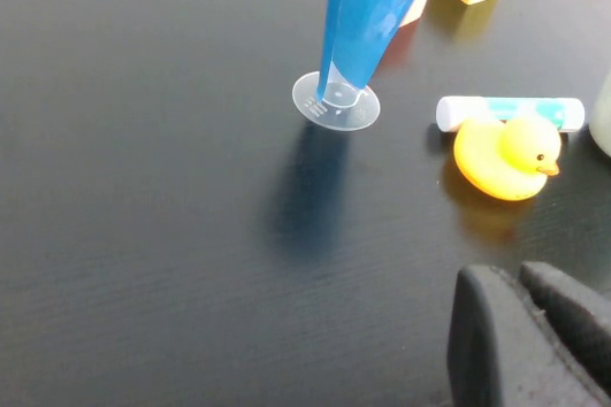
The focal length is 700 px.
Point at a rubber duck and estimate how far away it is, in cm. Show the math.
Pixel: (508, 159)
Endpoints: (506, 123), (510, 200)
Apparent span = √((510 − 506)² + (200 − 123)²) = 77 px
True span ≈ 3.9 cm
Distance = focal length × true span ÷ apparent span = 700 × 3.9 ÷ 77 = 35.5 cm
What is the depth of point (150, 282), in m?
0.292
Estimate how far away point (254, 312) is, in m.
0.289
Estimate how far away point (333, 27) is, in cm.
35.9
